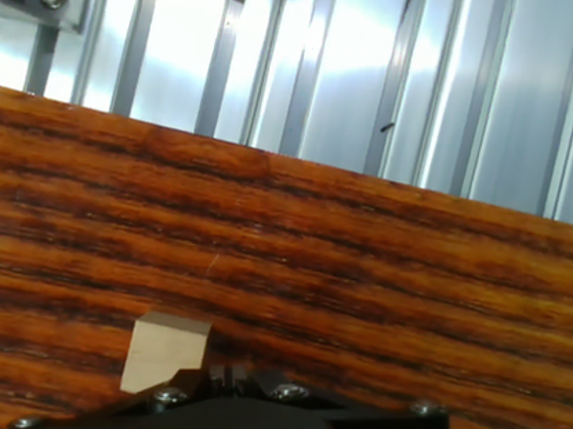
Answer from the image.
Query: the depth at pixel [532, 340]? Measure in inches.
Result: 11.6 inches.
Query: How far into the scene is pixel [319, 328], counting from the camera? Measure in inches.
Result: 11.3 inches.
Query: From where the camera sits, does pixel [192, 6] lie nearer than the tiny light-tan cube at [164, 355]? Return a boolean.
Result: False
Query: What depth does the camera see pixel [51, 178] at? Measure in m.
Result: 0.278 metres.
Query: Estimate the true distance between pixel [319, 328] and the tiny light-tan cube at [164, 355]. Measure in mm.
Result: 82 millimetres.
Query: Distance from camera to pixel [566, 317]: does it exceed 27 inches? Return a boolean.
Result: False
